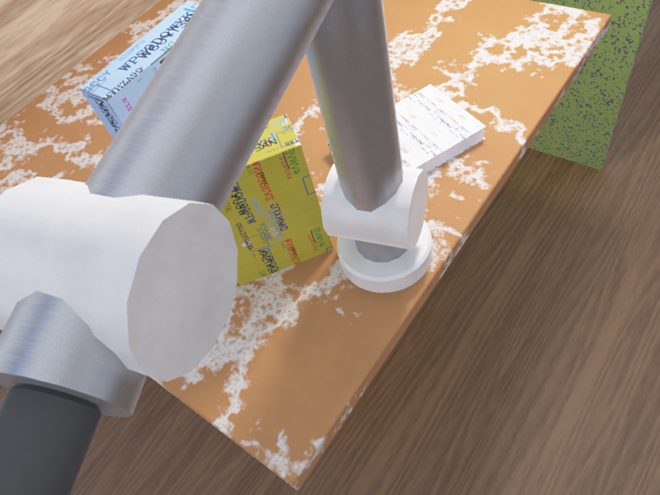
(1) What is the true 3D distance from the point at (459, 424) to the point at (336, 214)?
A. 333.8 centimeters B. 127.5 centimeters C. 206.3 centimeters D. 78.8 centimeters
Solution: D. 78.8 centimeters
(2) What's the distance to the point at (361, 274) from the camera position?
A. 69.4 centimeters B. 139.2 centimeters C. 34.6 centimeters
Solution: A. 69.4 centimeters
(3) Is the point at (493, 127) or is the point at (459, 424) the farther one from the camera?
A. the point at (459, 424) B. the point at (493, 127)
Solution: A. the point at (459, 424)
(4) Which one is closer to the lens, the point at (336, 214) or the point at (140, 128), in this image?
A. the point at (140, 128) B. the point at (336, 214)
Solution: A. the point at (140, 128)
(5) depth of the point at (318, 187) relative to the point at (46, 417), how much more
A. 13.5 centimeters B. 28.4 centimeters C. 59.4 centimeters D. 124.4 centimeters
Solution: C. 59.4 centimeters
